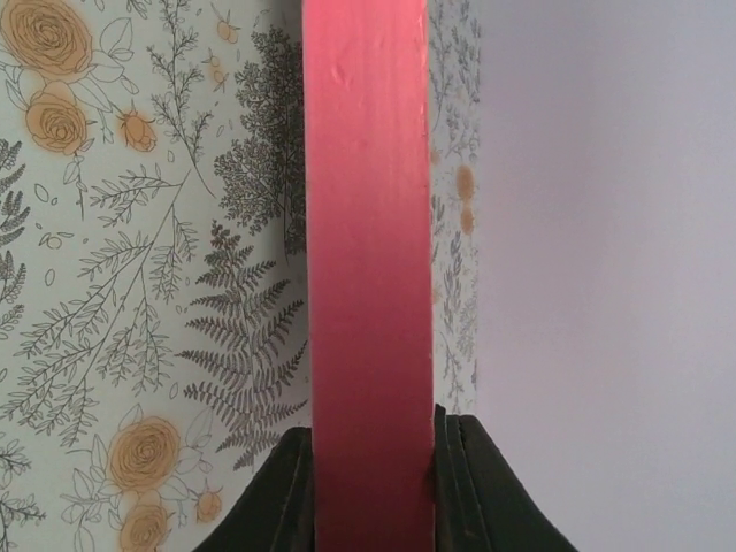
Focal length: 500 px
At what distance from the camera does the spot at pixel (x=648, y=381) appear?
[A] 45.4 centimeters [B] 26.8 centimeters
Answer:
[A] 45.4 centimeters
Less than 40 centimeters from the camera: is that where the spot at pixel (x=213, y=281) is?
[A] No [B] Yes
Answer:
[B] Yes
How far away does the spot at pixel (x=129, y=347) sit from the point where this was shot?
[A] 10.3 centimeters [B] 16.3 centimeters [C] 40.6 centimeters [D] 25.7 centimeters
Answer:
[D] 25.7 centimeters
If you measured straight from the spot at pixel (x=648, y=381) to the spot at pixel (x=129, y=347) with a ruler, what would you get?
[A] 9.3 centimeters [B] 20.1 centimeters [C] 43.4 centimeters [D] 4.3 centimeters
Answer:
[C] 43.4 centimeters
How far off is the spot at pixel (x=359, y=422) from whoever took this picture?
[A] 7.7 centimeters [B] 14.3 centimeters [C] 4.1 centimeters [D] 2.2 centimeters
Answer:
[A] 7.7 centimeters
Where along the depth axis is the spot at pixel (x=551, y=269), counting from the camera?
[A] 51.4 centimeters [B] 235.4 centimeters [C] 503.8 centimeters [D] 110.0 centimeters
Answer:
[A] 51.4 centimeters
